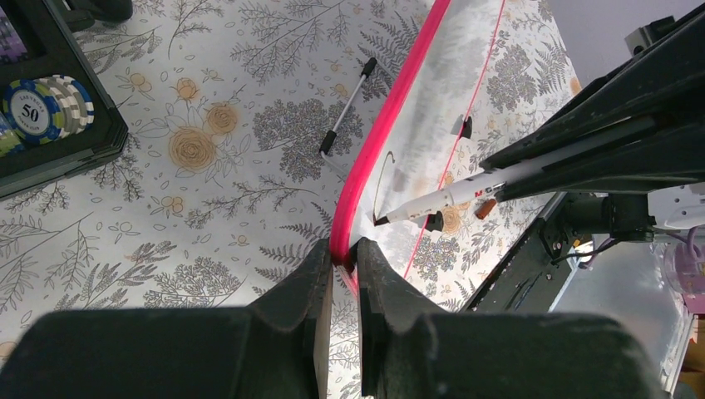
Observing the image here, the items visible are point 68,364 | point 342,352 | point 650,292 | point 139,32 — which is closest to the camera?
point 68,364

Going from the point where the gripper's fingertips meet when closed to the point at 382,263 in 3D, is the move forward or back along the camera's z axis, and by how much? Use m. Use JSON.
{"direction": "back", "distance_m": 0.039}

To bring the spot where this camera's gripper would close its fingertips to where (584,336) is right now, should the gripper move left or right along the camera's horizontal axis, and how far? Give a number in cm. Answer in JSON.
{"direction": "right", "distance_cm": 2.3}

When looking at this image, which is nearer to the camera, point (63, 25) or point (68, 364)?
point (68, 364)

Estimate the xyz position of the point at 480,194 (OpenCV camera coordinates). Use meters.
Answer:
(0.056, -0.004, 0.157)

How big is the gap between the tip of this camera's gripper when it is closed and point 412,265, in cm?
30.8

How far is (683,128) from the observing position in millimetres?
117

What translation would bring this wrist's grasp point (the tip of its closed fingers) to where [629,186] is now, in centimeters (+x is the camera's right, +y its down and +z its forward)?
(12.5, -2.6, 0.9)

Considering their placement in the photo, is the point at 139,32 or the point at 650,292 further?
the point at 650,292

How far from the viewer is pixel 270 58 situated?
369mm

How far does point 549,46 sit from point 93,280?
78.7cm

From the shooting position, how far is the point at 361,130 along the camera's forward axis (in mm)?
420

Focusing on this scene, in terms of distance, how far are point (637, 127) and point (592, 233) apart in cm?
55.9

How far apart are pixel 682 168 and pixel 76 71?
33.0cm

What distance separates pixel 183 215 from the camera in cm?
31.0

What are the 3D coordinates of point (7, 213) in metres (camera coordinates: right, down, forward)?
(-0.246, 0.007, 0.251)

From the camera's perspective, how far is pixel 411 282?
0.44 meters

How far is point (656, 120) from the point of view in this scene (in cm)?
13.3

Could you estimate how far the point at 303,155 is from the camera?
14.87 inches

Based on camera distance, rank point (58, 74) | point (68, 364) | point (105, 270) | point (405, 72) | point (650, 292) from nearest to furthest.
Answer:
1. point (68, 364)
2. point (405, 72)
3. point (58, 74)
4. point (105, 270)
5. point (650, 292)

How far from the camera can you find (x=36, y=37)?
0.23m

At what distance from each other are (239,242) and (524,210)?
1.490 feet

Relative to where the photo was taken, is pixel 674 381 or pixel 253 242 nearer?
pixel 253 242

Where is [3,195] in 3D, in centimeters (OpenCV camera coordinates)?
(-23.0, -0.5, 23.2)

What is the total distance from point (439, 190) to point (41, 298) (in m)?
0.29

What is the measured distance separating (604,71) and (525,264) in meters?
0.50

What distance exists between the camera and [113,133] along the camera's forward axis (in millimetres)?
246
